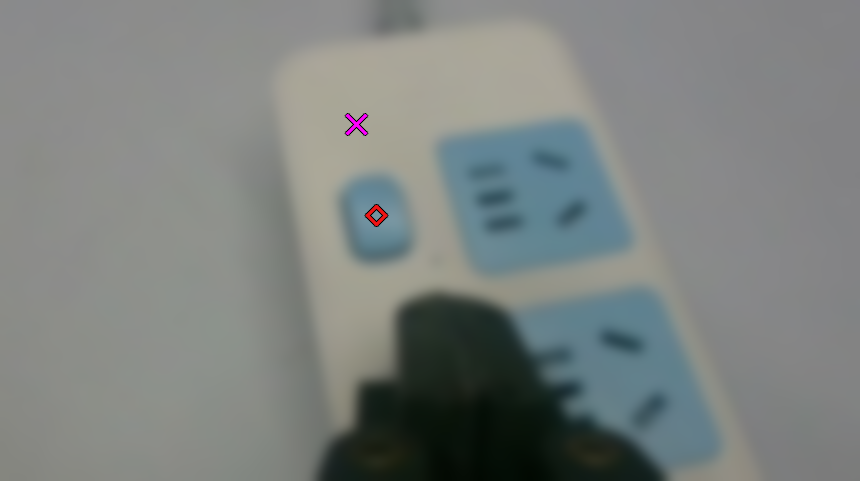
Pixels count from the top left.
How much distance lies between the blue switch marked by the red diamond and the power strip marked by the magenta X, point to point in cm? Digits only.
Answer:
2.5
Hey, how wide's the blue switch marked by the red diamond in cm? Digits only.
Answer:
1.2
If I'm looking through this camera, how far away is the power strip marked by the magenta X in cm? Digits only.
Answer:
13.9
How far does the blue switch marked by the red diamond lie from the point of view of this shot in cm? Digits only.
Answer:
12.7
